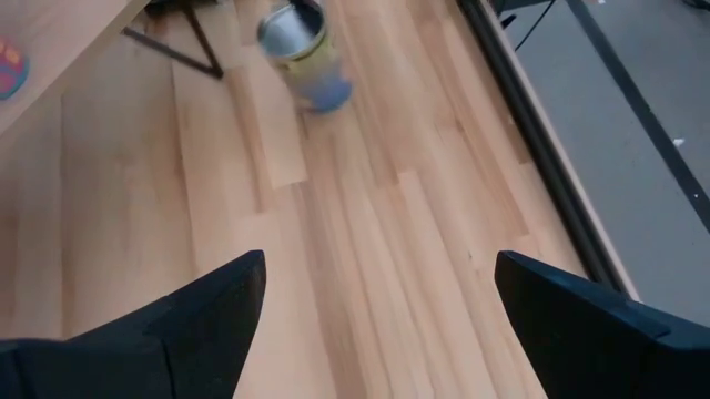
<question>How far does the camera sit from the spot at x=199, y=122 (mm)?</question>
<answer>The depth is 427 mm.</answer>
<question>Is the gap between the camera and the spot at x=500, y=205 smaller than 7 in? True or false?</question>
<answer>false</answer>
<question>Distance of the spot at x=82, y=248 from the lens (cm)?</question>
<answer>Close to 37.6 cm.</answer>
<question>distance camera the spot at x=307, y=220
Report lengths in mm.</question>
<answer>About 388 mm.</answer>
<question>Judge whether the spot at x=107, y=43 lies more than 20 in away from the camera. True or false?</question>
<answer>false</answer>
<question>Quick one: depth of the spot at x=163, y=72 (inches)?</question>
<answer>Depth: 17.8 in.</answer>
